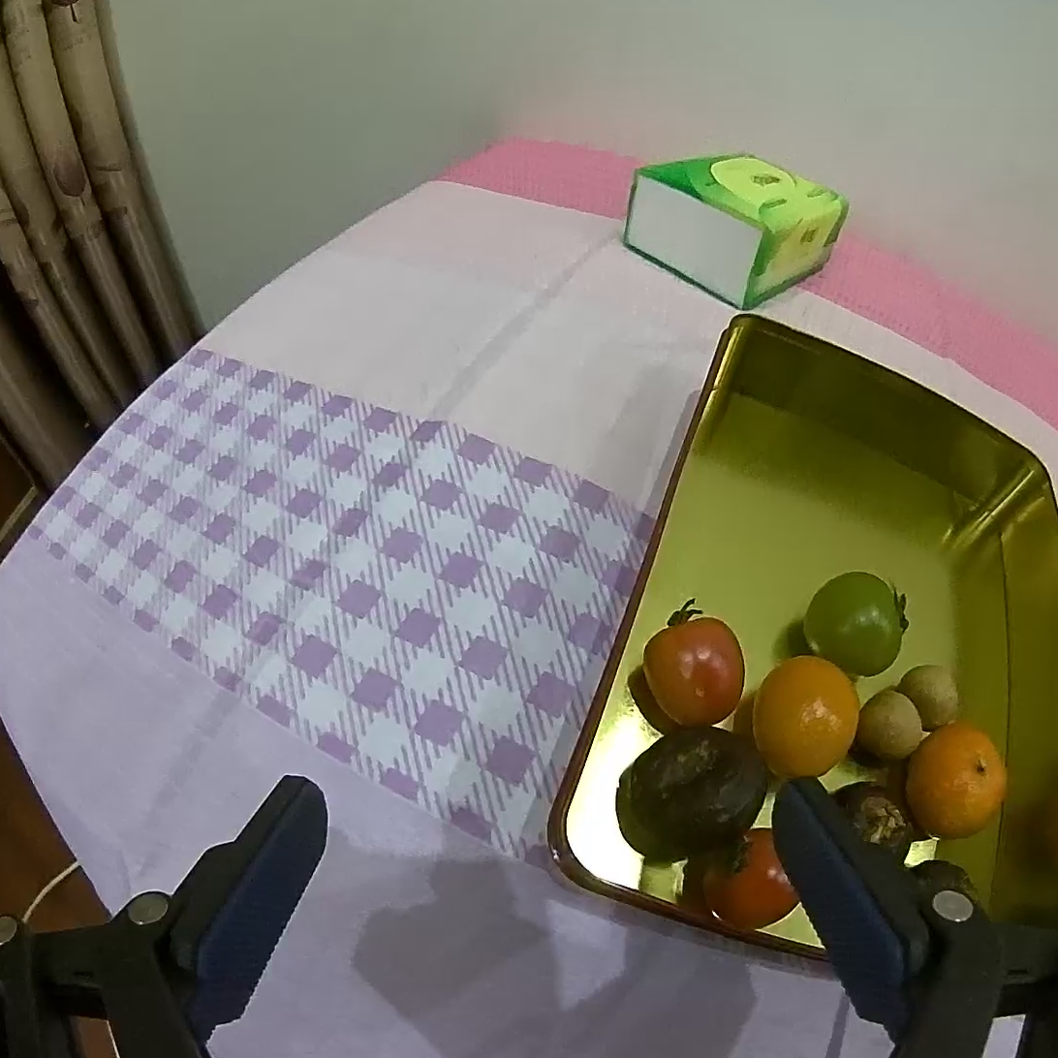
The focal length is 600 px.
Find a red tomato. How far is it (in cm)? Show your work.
Location: (695, 668)
Opposite edges: (658, 631), (734, 708)
Size in the image = sqrt((734 - 658)^2 + (708 - 631)^2) = 108 px
Real size ≈ 3.4 cm
Depth = focal length * real size / size in the image = 600 * 3.4 / 108 = 18.9 cm
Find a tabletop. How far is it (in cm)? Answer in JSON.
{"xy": [322, 560], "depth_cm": 21.2}
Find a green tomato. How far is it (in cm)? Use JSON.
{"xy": [855, 623], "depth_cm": 18.3}
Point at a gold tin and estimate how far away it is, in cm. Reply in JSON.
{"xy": [1028, 578], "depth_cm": 20.8}
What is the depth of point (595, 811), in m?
0.176
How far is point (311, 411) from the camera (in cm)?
24.7
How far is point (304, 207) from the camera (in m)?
0.599
